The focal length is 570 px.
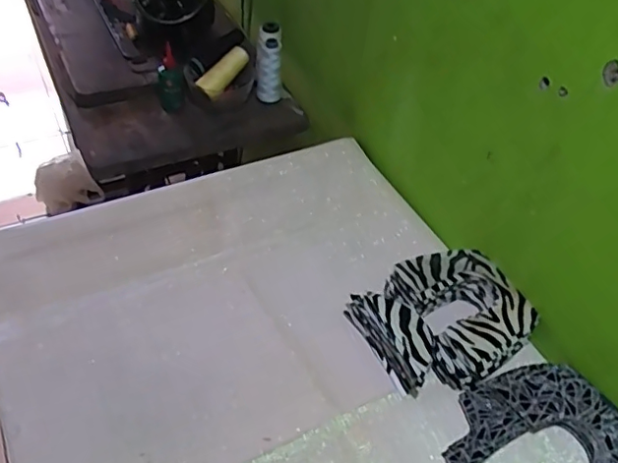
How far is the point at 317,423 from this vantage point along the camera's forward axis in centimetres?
63.7

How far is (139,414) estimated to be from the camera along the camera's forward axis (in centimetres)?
62.5

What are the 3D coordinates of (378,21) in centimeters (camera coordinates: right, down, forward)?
(10.4, -31.6, 86.0)

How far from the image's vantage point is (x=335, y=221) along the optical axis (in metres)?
0.850

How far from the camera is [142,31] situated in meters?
1.109

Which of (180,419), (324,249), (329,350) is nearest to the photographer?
(180,419)

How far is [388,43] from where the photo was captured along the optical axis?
33.25 inches

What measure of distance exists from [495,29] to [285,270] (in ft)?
1.287

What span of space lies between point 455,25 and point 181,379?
541 millimetres

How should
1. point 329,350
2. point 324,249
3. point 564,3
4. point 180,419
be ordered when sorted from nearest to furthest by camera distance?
point 564,3
point 180,419
point 329,350
point 324,249

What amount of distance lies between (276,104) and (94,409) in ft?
2.048

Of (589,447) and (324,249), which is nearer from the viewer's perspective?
(589,447)

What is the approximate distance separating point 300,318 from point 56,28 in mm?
806

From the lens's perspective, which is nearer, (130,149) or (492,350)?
(492,350)

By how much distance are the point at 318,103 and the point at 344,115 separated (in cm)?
10.9

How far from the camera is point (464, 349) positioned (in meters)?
0.667

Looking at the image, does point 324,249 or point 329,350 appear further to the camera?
point 324,249

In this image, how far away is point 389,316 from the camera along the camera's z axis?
2.235ft

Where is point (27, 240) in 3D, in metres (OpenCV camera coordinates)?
(-0.386, 0.012, 0.763)

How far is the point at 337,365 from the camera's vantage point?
2.255 feet

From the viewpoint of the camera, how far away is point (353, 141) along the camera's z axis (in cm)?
98.7

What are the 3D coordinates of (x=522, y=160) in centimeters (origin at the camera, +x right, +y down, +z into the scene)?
(24.5, -8.2, 67.2)

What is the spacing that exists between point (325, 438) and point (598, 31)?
485 millimetres
